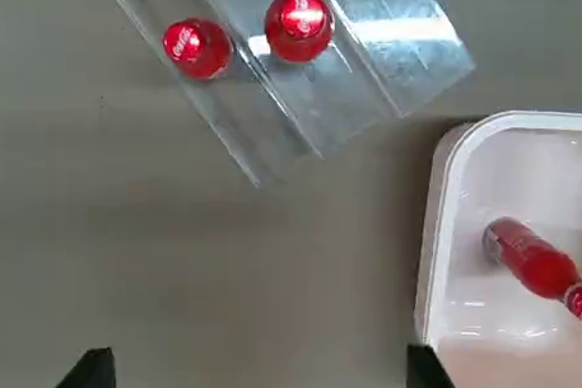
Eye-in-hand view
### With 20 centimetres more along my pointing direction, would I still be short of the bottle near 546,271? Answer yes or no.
Yes

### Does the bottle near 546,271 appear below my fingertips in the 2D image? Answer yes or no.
No

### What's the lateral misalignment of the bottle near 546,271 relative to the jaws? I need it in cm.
right 25.6

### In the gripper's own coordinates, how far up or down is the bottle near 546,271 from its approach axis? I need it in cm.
down 7.4

